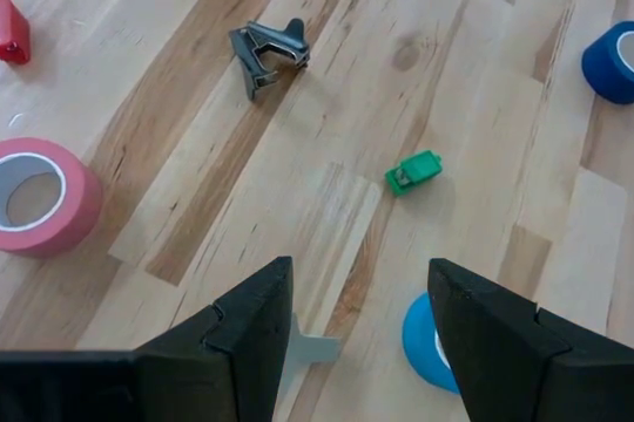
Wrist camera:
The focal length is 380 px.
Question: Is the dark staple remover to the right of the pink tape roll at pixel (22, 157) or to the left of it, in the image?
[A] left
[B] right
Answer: B

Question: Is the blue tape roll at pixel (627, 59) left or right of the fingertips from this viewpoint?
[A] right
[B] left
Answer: A

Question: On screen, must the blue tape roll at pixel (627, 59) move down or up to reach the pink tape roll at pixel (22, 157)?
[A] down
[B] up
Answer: A

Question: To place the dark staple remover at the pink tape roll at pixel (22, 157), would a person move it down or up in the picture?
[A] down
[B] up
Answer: A

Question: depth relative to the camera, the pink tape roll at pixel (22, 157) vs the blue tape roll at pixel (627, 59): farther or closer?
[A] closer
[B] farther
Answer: A

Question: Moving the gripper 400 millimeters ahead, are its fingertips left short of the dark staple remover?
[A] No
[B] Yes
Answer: A

